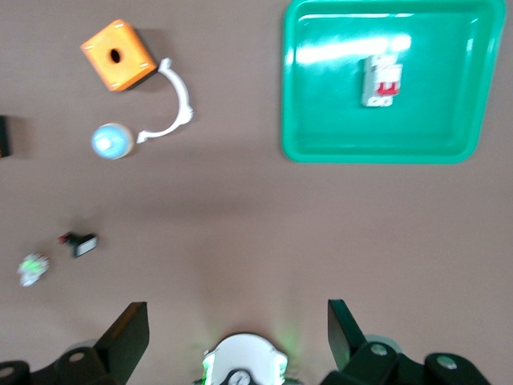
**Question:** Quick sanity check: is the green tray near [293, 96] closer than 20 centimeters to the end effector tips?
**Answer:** No

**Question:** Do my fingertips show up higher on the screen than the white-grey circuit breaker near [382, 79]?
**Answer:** No

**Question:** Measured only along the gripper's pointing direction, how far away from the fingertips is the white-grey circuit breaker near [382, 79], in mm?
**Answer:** 320 millimeters

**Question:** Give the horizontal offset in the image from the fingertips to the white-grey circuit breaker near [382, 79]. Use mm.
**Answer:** Right by 200 millimeters

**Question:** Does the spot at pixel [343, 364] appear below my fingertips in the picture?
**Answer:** Yes

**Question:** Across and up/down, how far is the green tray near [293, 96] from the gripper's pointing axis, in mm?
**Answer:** Right by 74 millimeters, up by 181 millimeters

